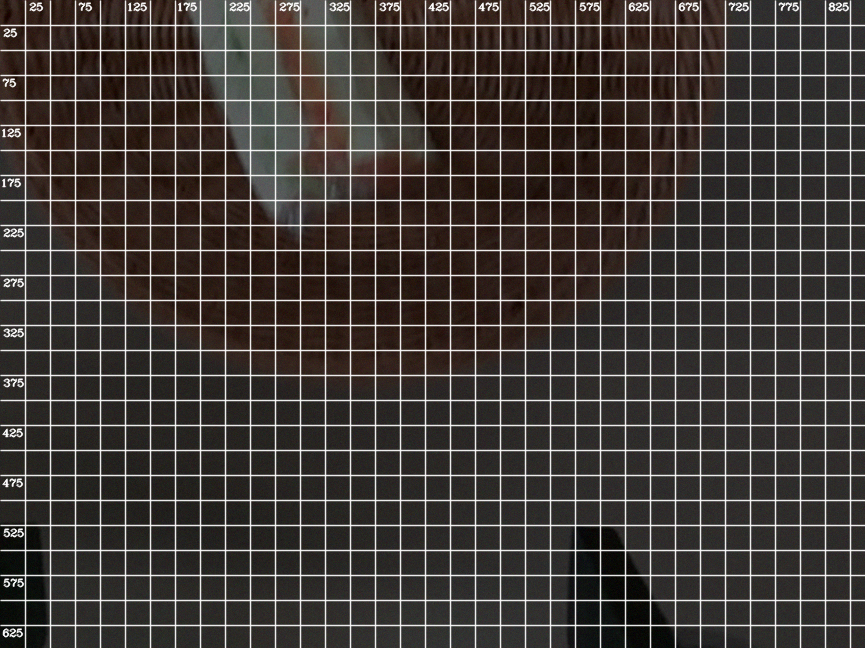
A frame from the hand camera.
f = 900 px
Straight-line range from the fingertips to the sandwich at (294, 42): 7 in.
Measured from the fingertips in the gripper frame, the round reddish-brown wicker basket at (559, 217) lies 4 in to the right, 1 in up and 9 in forward.
